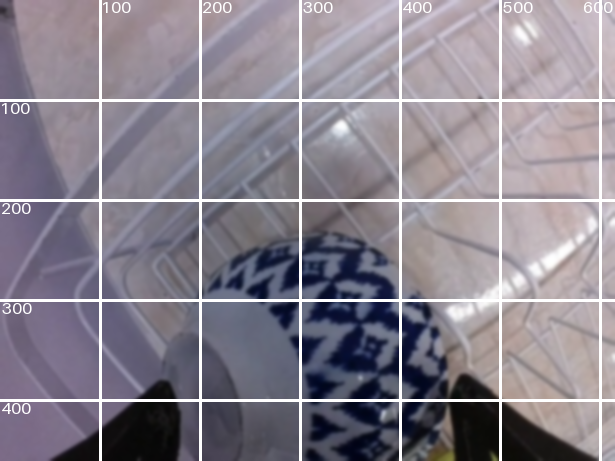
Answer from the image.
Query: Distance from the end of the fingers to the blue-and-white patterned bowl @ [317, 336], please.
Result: 0.9 inches in a straight line.
